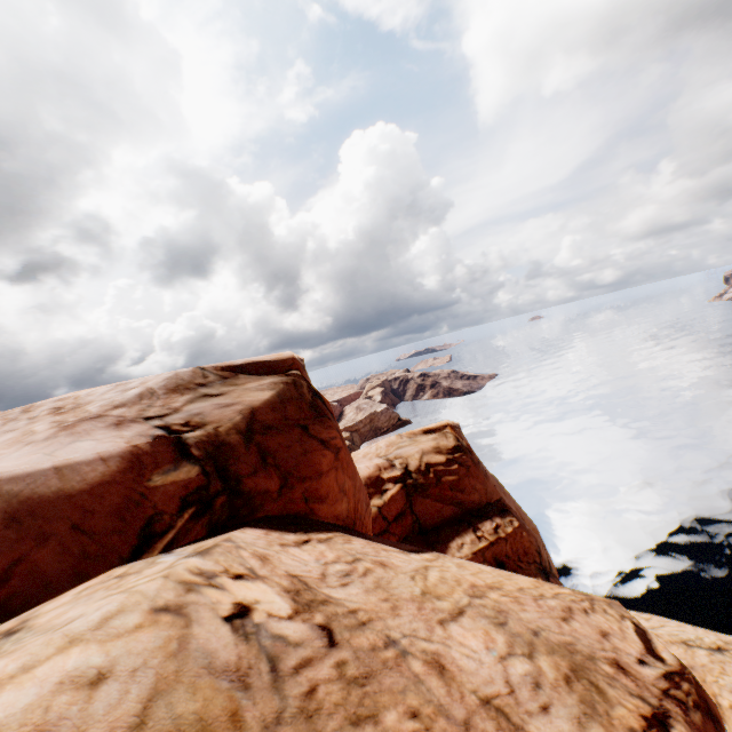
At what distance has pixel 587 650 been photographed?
564 centimetres

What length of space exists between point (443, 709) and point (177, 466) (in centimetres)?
573

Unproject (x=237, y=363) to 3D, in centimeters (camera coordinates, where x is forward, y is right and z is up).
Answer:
(1166, -410, 9)

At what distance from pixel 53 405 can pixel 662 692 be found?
42.9ft

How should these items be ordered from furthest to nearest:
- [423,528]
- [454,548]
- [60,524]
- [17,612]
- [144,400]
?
[423,528]
[454,548]
[144,400]
[60,524]
[17,612]

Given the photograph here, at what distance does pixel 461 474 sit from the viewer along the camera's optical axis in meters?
24.4

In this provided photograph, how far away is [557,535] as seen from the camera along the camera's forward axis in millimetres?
42344

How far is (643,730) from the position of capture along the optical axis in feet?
14.6

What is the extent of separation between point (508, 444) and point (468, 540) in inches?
2213

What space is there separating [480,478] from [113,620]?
24.6 m

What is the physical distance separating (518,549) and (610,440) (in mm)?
52287

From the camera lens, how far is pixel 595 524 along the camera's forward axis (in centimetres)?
4253

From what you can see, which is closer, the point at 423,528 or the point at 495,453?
the point at 423,528

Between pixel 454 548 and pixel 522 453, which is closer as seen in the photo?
pixel 454 548

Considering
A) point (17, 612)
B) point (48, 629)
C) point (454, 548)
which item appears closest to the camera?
point (48, 629)

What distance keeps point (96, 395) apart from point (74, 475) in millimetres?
4109

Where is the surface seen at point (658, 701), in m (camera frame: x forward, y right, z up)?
(5.00, 4.00, -4.59)

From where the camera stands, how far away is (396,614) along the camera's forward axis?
206 inches

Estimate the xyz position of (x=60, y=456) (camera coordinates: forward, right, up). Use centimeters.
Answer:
(658, -550, -164)

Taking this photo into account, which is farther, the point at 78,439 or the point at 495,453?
the point at 495,453

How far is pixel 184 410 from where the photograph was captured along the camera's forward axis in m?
8.96

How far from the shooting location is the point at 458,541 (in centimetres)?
2073

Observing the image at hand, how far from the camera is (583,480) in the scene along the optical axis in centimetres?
5209
